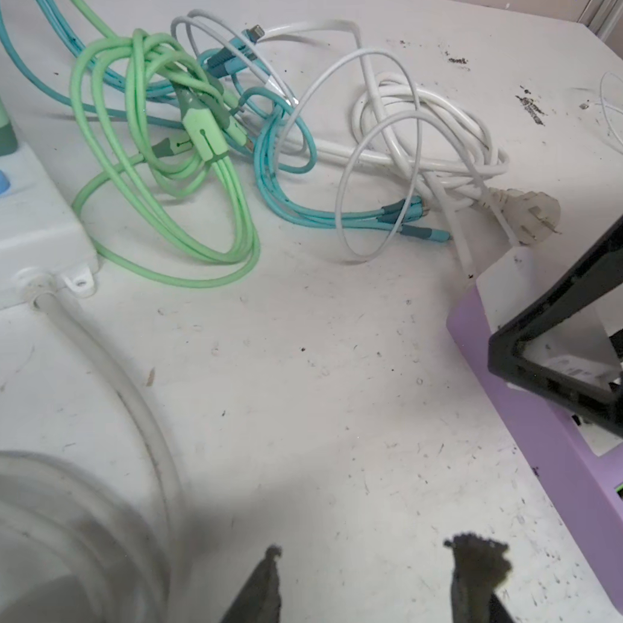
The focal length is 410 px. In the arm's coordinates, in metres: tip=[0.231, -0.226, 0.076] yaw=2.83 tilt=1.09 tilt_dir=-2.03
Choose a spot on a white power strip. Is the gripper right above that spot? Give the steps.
White power strip: at (1, 234)
Going straight down, the gripper lands at: (308, 601)
Gap right in the picture ≈ -0.131 m
Gap up in the picture ≈ 0.111 m
Picture right, in the arm's axes = (cos(yaw), sin(yaw)) = (cos(2.83), sin(2.83)) = (-0.952, 0.307)
Picture up, in the arm's axes = (-sin(yaw), cos(yaw)) = (-0.307, -0.952)
Move = gap right × picture right + gap up × picture up = -0.131 × (-0.952, 0.307) + 0.111 × (-0.307, -0.952) = (0.091, -0.146) m
New position = tip + move = (0.231, -0.226) + (0.091, -0.146) = (0.322, -0.372) m
Distance to move = √(0.091² + (-0.146)²) = 0.172 m
Lined up (within 0.02 m)? 0.172 ≥ 0.02, so no
